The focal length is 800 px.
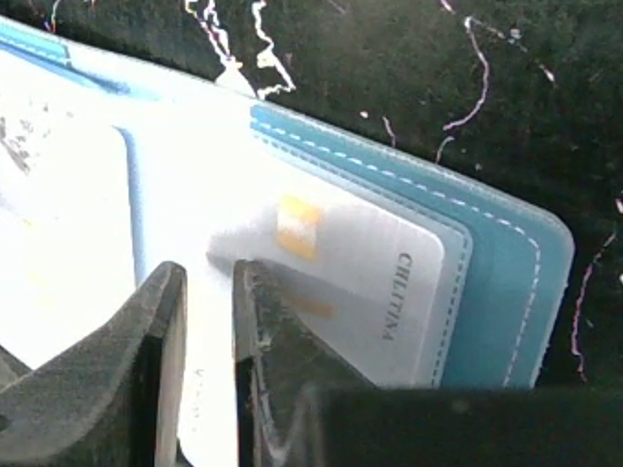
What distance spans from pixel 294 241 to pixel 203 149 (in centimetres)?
2.4

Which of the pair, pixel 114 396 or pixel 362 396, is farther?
pixel 114 396

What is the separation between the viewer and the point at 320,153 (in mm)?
137

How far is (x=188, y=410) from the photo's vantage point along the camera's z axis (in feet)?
0.63

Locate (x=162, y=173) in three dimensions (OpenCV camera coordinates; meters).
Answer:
(-0.030, -0.012, 0.156)

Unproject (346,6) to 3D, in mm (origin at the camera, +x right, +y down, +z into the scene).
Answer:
(5, -35, 121)

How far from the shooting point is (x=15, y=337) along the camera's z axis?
0.22 metres

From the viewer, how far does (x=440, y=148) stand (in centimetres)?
12.5

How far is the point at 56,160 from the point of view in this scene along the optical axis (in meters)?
0.17

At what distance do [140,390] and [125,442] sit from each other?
12mm

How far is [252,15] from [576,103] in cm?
5.4

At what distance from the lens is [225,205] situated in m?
0.15

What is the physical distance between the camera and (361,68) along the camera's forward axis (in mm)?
125

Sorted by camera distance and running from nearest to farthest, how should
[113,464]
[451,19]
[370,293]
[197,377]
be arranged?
[113,464] → [451,19] → [370,293] → [197,377]

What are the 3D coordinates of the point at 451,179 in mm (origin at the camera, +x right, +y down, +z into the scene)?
(21, -9, 126)

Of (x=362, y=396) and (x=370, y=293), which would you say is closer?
(x=362, y=396)

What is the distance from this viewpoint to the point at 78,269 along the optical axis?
18.5cm

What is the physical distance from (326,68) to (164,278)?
44 millimetres

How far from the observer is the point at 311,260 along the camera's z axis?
0.476 feet

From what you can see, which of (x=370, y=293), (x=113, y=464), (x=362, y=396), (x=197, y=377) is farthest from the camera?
(x=197, y=377)

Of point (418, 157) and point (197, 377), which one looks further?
point (197, 377)

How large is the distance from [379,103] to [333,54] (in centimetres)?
1.1

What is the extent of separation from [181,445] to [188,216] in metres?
0.08
